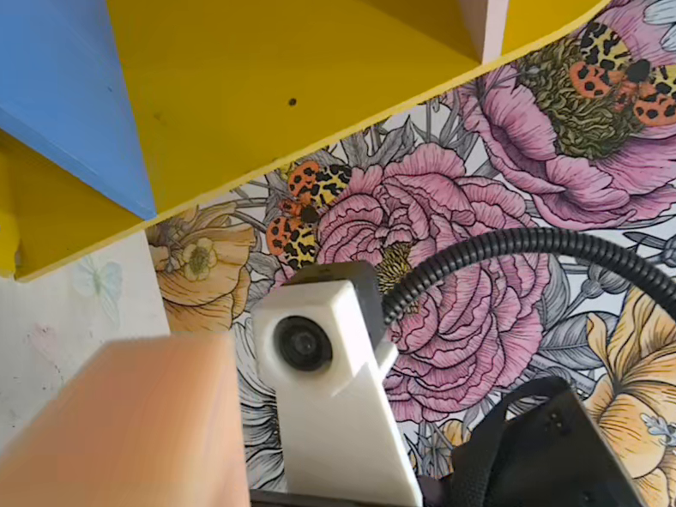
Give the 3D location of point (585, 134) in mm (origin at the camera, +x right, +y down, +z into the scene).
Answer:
(296, -133, 815)

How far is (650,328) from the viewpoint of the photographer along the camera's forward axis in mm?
762

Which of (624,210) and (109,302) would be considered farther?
(624,210)

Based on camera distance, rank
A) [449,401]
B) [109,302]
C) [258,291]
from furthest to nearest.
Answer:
1. [258,291]
2. [449,401]
3. [109,302]

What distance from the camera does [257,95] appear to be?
45.8 centimetres

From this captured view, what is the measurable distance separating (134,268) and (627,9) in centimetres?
68.8

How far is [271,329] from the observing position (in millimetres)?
192

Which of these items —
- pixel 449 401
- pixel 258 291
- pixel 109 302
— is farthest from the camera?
pixel 258 291

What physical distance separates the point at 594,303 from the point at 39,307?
25.34 inches

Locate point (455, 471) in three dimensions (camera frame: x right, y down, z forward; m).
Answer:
(0.049, 0.090, 0.259)

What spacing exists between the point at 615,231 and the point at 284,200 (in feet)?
1.38

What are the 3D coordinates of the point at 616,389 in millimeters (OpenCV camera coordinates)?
(322, 157, 754)

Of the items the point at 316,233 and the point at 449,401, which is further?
the point at 316,233

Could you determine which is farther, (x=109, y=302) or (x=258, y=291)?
(x=258, y=291)

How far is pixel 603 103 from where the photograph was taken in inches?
32.24

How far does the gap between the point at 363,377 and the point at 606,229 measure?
674 millimetres

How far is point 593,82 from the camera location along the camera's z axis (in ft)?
2.71

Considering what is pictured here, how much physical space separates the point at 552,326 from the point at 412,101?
17.29 inches

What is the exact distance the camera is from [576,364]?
0.77m

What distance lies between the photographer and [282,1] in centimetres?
47.1

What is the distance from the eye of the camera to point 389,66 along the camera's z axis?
443mm

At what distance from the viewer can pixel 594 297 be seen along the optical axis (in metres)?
0.78

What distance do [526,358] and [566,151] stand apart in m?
0.25
